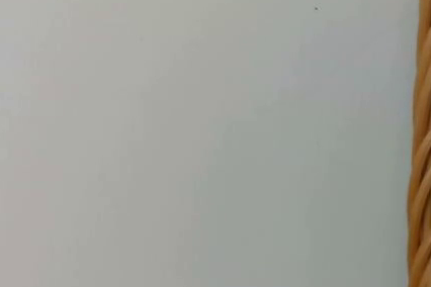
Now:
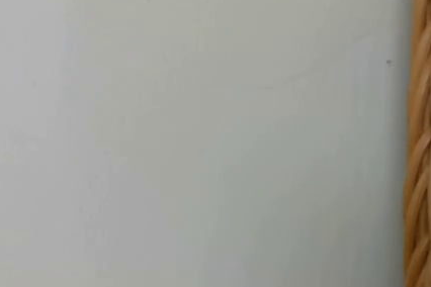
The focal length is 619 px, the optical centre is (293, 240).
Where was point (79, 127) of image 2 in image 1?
[131, 35]
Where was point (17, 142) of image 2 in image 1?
[97, 39]
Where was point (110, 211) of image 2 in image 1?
[147, 85]
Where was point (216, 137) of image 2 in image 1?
[212, 49]
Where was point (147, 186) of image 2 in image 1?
[169, 73]
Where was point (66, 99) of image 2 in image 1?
[125, 19]
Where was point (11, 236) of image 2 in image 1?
[91, 90]
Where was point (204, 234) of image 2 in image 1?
[204, 108]
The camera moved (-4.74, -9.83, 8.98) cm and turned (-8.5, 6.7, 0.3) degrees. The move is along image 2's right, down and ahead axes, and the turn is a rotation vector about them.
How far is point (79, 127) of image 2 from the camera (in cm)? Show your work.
Match in image 1: (131, 35)
Lens distortion: small
Without the rotation = (131, 35) rotated by (8.5, -6.7, -0.3) degrees = (36, -83)
Shift in y = -83 − 127 = -210 px
Pixels from centre = -83 − 240 = -323 px
Depth = (focal length × move down − pixels from centre × move ahead) / shift = (619 × (-9.83) − (-323) × 8.98) / (-210) = (-6084.77 − (-2900.54)) / (-210) = -3184.23 / (-210) = 15.2 cm
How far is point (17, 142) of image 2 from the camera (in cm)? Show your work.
Match in image 1: (97, 39)
Lens distortion: small
Without the rotation = (97, 39) rotated by (8.5, -6.7, -0.3) degrees = (-4, -80)
Shift in y = -80 − 142 = -222 px
Pixels from centre = -80 − 240 = -320 px
Depth = (focal length × move down − pixels from centre × move ahead) / shift = (619 × (-9.83) − (-320) × 8.98) / (-222) = (-6084.77 − (-2873.6)) / (-222) = -3211.17 / (-222) = 14.5 cm
